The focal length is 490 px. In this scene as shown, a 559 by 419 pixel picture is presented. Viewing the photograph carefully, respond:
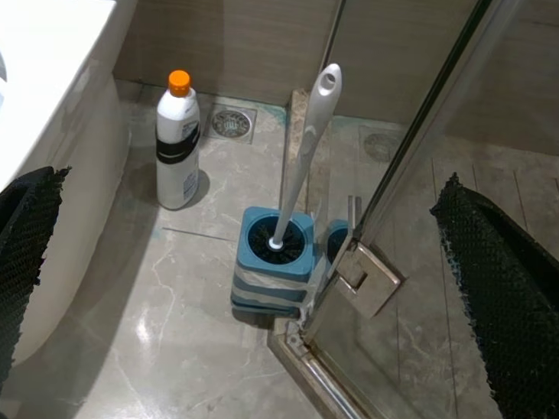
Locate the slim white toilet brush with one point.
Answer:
(311, 144)

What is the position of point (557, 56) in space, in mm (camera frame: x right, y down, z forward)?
(150, -84, 292)

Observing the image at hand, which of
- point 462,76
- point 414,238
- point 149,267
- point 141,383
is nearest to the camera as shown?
point 462,76

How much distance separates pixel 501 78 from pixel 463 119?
37mm

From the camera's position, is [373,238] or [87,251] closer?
[373,238]

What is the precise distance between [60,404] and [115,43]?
0.492 metres

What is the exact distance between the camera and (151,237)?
840mm

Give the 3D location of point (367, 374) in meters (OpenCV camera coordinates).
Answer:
(0.102, 0.196, 0.604)

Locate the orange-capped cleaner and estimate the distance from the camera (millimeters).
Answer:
(178, 144), 746 millimeters

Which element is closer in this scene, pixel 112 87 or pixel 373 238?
pixel 373 238

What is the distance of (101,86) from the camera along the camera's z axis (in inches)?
20.81

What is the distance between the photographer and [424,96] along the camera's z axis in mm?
359

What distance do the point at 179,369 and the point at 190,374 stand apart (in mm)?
18

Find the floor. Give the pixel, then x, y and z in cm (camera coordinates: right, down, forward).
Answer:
[184,335], at (-14.7, 19.4, 74.6)

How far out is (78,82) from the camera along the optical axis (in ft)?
1.568

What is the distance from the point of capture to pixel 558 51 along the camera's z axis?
0.957 ft

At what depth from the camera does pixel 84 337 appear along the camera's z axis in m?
0.712

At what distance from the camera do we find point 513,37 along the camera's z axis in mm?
301

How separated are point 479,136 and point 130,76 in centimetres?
86.2

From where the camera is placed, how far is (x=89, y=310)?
74.0 cm
